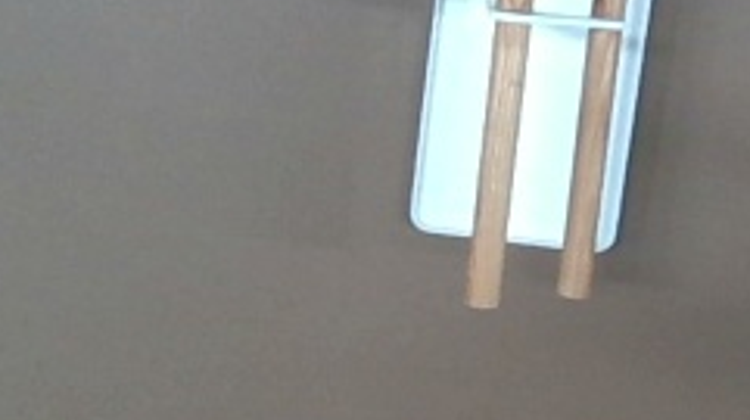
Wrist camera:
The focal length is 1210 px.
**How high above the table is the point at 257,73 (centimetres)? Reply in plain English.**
Its height is 0.0 cm.

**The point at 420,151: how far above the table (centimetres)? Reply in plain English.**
Its height is 1.6 cm.

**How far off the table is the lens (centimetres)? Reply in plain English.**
The camera is at 61.5 cm.

